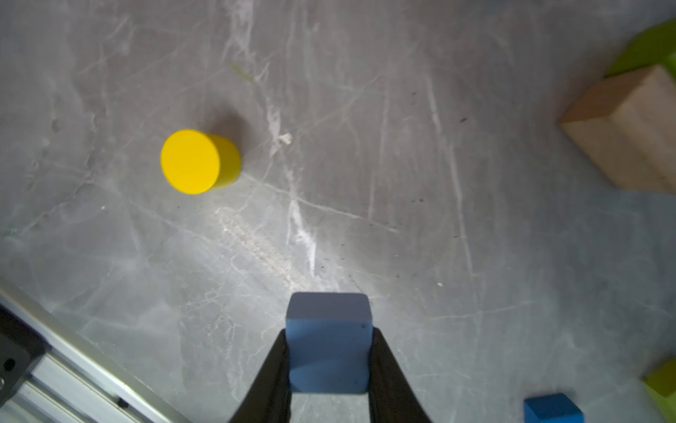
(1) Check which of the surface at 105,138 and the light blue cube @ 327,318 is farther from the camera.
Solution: The surface at 105,138.
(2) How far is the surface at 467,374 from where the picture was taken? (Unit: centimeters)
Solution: 17.4 centimeters.
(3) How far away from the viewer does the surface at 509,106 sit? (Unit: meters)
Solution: 0.144 meters.
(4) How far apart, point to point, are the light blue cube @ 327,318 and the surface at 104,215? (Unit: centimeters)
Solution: 16.8 centimeters.
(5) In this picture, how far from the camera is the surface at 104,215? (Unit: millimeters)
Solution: 155 millimeters.
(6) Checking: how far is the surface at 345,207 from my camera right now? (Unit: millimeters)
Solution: 154 millimeters.
